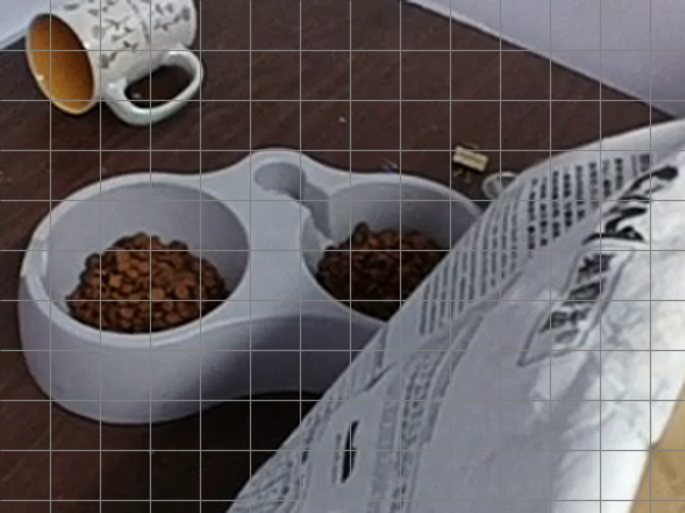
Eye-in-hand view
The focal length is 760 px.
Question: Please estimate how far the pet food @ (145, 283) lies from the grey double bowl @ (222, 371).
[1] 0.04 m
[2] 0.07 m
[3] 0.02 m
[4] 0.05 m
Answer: 2

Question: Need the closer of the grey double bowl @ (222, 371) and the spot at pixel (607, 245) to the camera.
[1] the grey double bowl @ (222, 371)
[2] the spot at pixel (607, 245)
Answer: 2

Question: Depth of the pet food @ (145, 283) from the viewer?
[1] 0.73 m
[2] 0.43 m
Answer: 2

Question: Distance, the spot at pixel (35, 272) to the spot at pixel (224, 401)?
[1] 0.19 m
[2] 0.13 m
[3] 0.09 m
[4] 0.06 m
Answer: 2

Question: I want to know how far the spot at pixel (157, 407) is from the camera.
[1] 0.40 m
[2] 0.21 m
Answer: 1

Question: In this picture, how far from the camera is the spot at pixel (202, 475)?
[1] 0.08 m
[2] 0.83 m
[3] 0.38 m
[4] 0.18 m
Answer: 3

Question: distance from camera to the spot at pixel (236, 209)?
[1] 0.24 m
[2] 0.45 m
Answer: 2

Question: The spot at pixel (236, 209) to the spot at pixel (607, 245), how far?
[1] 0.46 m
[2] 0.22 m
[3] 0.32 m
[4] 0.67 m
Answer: 3

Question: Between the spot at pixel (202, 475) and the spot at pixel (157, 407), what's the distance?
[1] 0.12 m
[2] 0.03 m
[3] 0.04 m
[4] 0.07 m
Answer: 3

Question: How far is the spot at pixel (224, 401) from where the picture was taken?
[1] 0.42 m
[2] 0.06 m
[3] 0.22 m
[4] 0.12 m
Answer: 1

